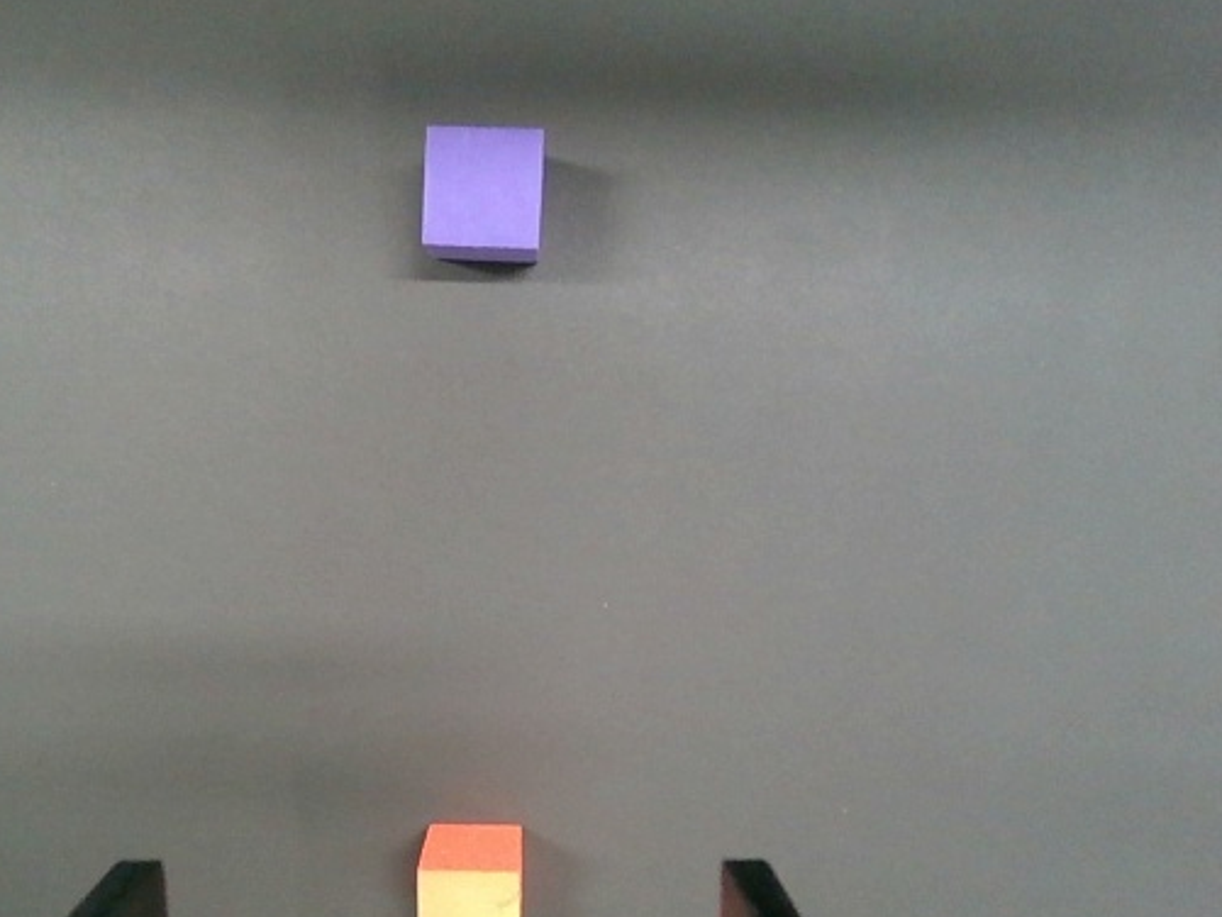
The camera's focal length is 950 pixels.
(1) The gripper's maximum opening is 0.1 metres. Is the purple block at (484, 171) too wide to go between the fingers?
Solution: No
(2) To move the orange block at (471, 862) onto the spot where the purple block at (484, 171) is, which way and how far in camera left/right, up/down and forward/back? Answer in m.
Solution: 0.008 right, 0.386 up, 0.086 back
